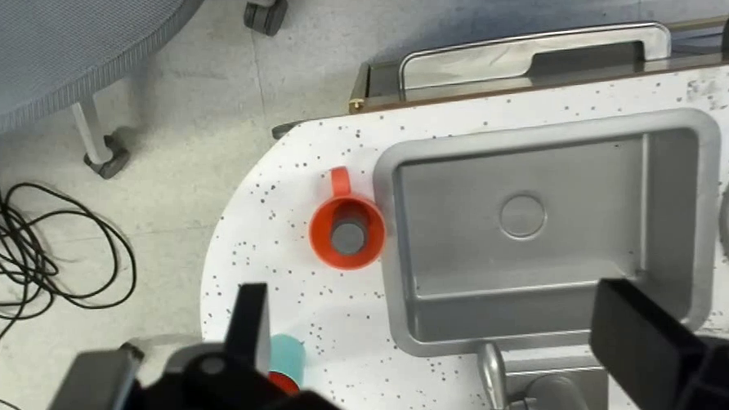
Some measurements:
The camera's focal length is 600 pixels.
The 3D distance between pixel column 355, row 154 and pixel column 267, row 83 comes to 22.8 in.
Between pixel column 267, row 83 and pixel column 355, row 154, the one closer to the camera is pixel column 355, row 154.
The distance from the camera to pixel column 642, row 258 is 21.3 in.
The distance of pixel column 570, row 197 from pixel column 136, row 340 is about 35.9 in.
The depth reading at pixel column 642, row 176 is 20.6 in.
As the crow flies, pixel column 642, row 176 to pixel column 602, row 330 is 16.0 in.
